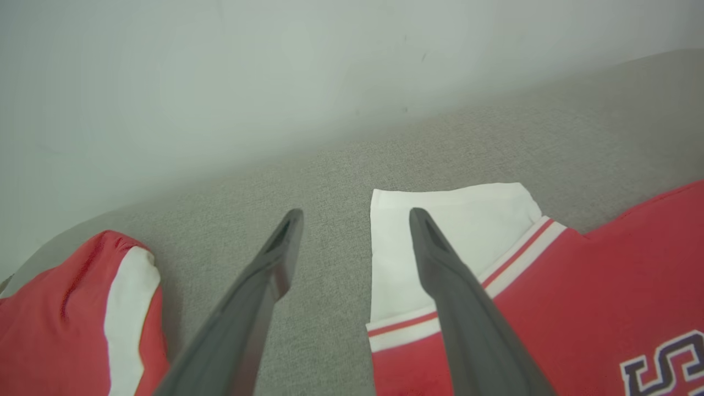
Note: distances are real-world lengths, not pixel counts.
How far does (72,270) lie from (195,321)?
11.8cm

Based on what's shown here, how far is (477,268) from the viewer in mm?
196

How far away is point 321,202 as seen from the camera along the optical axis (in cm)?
25.3

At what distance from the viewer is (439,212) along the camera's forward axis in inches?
9.00

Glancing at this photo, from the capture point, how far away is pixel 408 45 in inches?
15.69

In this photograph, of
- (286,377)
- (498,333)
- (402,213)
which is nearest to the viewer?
(498,333)

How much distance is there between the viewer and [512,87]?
1.670ft

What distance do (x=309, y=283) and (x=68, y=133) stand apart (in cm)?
43.5

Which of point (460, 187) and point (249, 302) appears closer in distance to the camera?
point (249, 302)

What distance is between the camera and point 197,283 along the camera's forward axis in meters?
0.217

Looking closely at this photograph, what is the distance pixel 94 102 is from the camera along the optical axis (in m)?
0.335

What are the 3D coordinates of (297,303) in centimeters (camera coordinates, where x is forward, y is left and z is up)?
(19.7, 4.2, -6.9)

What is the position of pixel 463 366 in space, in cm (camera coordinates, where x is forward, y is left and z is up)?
(6.4, -2.7, -3.8)

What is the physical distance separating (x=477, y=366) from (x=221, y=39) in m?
0.419

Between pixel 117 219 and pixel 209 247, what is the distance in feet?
0.506

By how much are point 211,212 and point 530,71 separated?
0.598 m

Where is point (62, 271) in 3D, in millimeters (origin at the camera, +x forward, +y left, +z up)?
(205, 242, -50)

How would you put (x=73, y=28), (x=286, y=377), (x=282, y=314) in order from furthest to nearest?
(x=73, y=28), (x=282, y=314), (x=286, y=377)

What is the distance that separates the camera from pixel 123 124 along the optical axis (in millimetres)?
368

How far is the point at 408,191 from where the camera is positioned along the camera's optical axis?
24.9 cm

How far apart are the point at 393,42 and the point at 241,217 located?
0.337m

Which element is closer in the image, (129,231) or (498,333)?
(498,333)

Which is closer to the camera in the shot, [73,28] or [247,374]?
[247,374]
